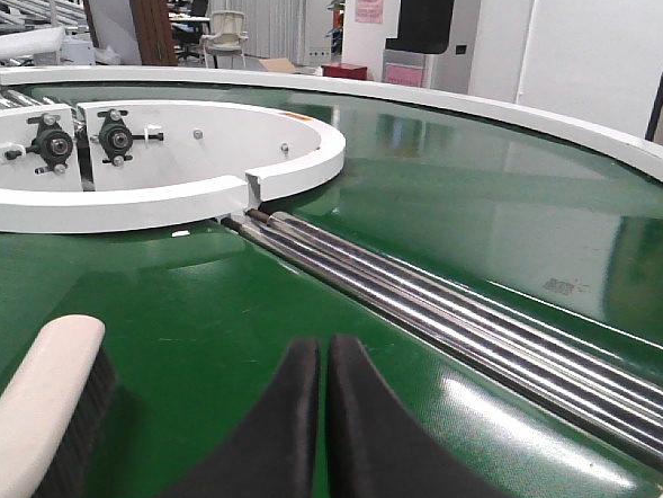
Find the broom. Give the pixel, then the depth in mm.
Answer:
(29, 426), 256 mm

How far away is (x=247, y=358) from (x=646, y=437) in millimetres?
266

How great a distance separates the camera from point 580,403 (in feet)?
1.26

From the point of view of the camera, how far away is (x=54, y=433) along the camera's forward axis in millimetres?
254

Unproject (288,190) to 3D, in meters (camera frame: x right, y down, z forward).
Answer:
(-0.055, -0.074, 0.709)

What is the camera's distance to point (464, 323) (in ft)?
1.53

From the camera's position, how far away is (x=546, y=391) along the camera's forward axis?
39.4 cm

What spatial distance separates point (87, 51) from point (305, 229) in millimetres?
1671

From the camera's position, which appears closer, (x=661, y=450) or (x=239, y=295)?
(x=661, y=450)

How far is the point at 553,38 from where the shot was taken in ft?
10.94

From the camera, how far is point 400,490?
0.07 metres

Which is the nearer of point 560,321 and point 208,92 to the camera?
point 560,321

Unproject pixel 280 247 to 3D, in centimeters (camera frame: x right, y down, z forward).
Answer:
(-5.4, -0.2, 59.5)

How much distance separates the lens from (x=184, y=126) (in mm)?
1106

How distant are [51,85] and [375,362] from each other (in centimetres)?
137.6

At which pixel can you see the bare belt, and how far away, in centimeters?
(209, 313), 45.8 centimeters

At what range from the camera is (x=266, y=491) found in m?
0.06

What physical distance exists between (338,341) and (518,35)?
378.3 centimetres

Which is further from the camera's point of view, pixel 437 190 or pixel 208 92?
pixel 208 92
